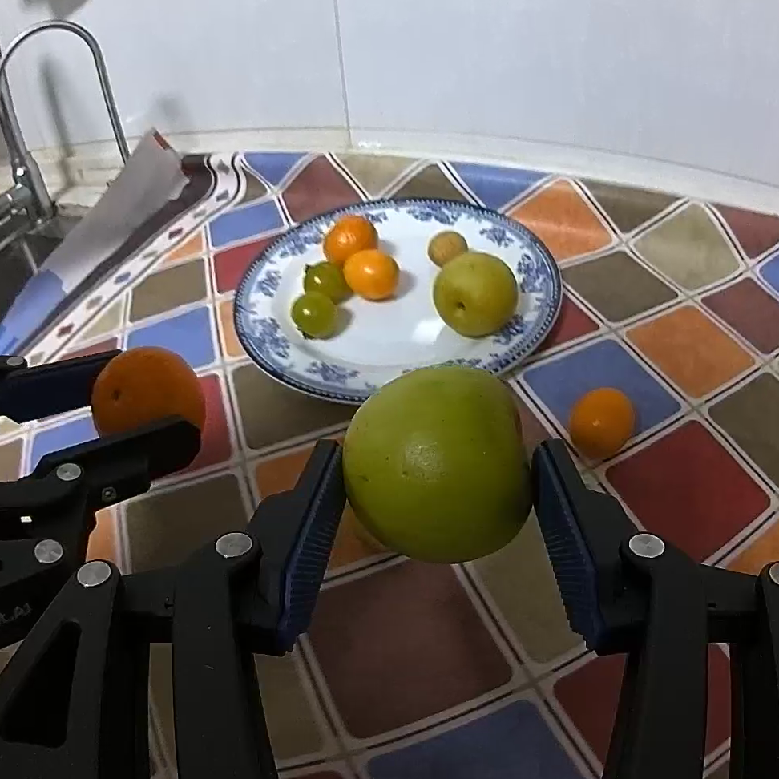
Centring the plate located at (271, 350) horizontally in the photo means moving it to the right.
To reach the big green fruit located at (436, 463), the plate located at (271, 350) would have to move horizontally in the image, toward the right.
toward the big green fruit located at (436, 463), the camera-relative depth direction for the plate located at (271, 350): closer
